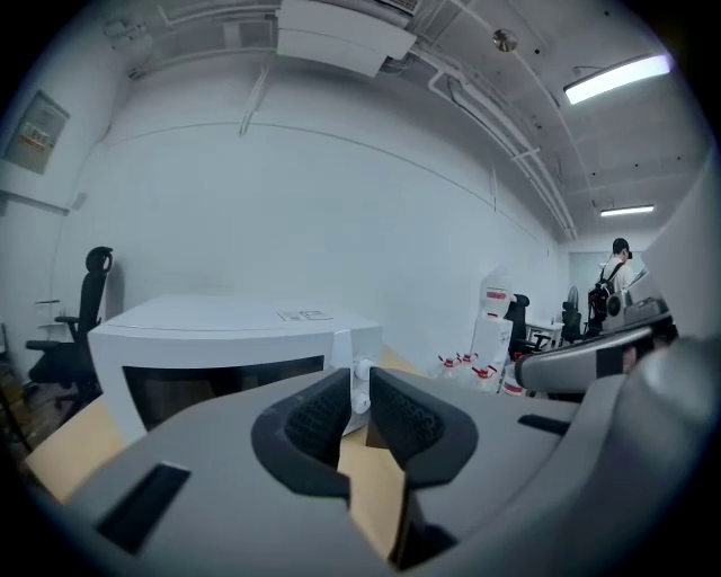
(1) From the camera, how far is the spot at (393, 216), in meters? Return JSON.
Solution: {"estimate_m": 1.282}
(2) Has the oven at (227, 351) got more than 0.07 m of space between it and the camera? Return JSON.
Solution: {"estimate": true}
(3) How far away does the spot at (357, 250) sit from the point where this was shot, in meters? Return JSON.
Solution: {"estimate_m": 1.201}
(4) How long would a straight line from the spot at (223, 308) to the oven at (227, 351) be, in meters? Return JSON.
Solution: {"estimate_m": 0.183}
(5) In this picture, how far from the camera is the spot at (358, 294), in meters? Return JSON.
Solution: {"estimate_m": 1.215}
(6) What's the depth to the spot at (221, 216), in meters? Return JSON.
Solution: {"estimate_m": 0.888}
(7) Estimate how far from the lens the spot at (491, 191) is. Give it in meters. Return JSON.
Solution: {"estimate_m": 1.716}
